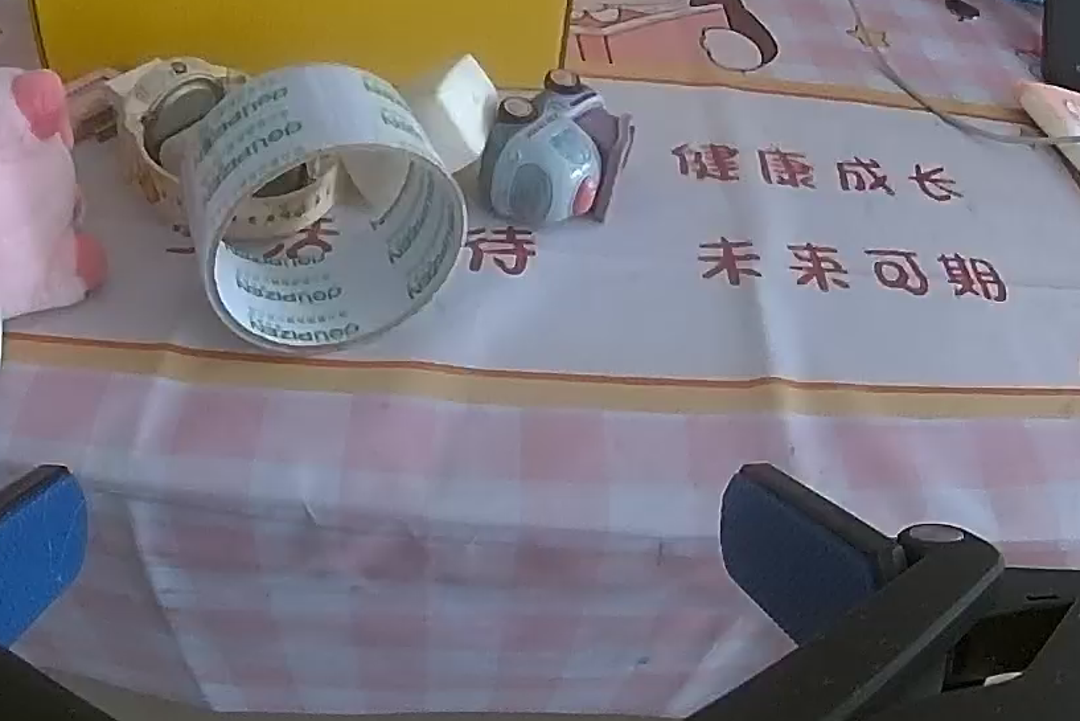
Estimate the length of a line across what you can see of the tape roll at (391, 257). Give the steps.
Real size ≈ 9.3 cm
Opposite edges: (294, 68), (357, 341)
Size in the image = √((357 − 294)² + (341 − 68)²) = 280 px
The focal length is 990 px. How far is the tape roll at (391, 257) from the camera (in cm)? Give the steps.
Distance from the camera = focal length × real size ÷ size in the image = 990 × 9.3 ÷ 280 = 32.9 cm
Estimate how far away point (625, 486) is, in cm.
28.2
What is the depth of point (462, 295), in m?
0.342
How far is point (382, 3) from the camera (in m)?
0.414
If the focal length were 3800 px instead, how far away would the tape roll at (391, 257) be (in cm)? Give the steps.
Distance from the camera = focal length × real size ÷ size in the image = 3800 × 9.3 ÷ 280 = 126.2 cm
